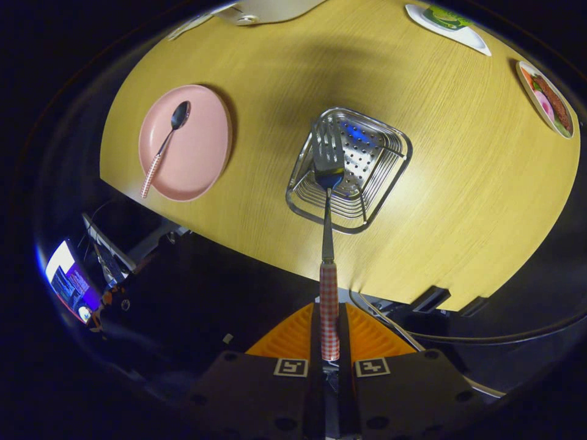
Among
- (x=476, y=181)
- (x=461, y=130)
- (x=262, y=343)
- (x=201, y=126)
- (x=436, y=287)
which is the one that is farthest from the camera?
(x=436, y=287)

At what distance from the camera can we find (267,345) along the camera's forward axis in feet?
0.272

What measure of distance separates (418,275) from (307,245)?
0.198 meters

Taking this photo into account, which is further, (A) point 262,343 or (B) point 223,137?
(B) point 223,137

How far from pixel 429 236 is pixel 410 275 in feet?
0.300

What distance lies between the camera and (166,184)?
308 millimetres

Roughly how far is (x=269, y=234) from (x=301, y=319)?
207 millimetres

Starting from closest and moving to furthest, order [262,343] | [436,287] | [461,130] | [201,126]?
[262,343]
[461,130]
[201,126]
[436,287]

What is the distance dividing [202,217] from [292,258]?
0.176 meters

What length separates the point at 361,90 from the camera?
18.1cm

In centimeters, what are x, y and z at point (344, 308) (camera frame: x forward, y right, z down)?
(11.8, 3.2, 6.8)

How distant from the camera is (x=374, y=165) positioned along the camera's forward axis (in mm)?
214

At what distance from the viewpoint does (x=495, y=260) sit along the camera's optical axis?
221 millimetres

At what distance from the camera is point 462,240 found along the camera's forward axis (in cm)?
22.7

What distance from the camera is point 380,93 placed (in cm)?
17.7

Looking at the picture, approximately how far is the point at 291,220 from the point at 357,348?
226mm

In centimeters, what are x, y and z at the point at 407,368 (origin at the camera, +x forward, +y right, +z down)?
(4.6, 4.0, 6.6)

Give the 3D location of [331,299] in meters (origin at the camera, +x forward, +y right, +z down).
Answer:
(0.116, 0.022, 0.058)

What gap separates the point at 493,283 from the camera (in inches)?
9.68

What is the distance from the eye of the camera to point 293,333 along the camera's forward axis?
9.4 cm

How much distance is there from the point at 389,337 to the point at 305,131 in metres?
0.248

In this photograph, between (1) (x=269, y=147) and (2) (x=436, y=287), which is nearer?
(1) (x=269, y=147)
